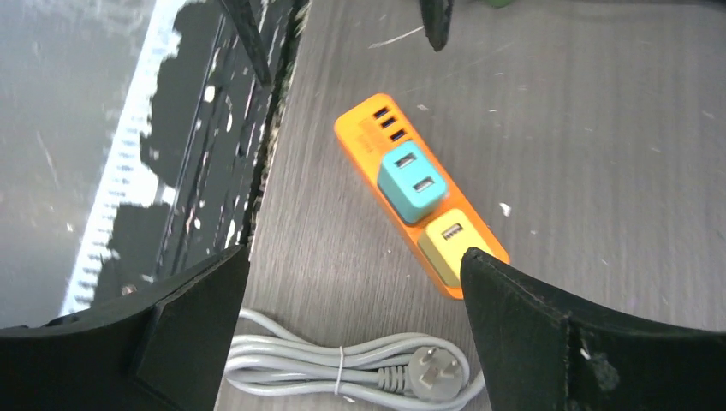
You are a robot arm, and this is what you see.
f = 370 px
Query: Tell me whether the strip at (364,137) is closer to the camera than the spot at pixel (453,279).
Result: No.
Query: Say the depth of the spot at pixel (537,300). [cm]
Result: It's roughly 8.9 centimeters from the lens.
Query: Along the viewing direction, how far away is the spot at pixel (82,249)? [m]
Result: Around 0.293 meters.
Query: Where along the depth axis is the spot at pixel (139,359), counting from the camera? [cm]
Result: Around 7.8 centimeters.
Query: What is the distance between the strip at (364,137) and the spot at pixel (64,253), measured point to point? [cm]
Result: ~25.6 centimeters
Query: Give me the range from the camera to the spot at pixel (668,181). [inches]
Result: The spot at pixel (668,181) sits about 11.2 inches away.
